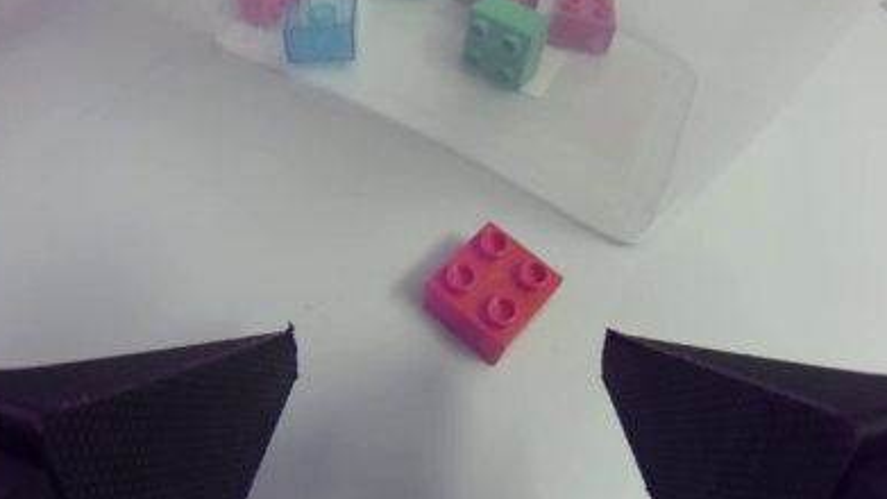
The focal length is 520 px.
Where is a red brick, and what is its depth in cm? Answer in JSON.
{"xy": [493, 291], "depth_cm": 15.7}
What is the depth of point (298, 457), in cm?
14.0
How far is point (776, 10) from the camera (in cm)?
9.0
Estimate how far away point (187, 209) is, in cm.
18.3
